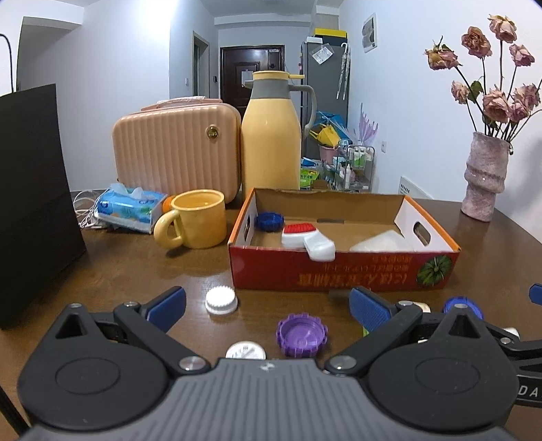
Check which of the blue cap located at (268, 221) and the purple cap located at (302, 334) is farther from the camera. Reply in plain English.
=> Measured from the camera, the farther of the blue cap located at (268, 221) and the purple cap located at (302, 334) is the blue cap.
What's the depth to the surface at (211, 34) in centimetres? Reply in plain English.
=> The surface at (211, 34) is at a depth of 349 cm.
Going by depth from the camera, is the surface at (342, 133) the nearer one relative to the surface at (345, 216)? (Y/N)
=> N
